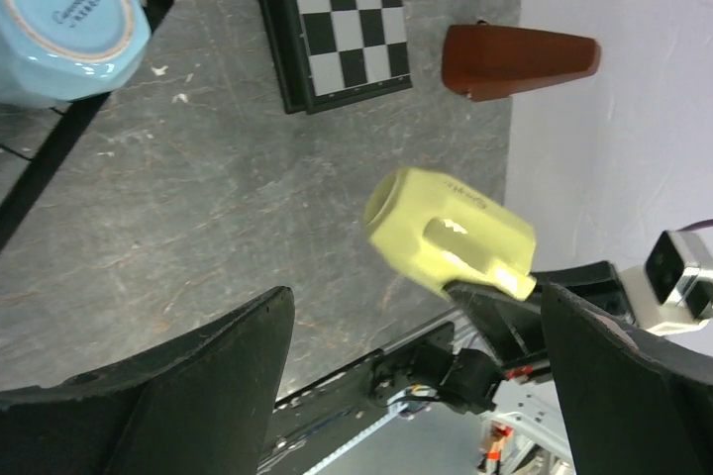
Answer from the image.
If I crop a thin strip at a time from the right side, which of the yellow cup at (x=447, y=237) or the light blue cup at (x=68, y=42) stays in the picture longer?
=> the light blue cup
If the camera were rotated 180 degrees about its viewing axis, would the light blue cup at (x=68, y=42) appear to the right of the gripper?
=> yes
